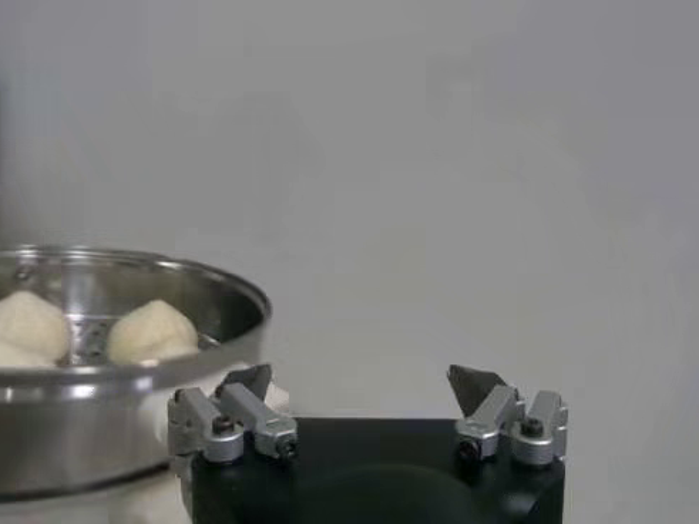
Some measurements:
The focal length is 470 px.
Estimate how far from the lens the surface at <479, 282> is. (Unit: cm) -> 51.2 cm
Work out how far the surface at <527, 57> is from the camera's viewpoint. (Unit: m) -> 0.476 m
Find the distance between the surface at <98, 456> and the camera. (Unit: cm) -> 24.5 cm
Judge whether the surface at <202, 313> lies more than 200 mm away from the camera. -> yes
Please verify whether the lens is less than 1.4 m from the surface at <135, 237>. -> yes
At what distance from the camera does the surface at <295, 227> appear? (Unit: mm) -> 638 mm
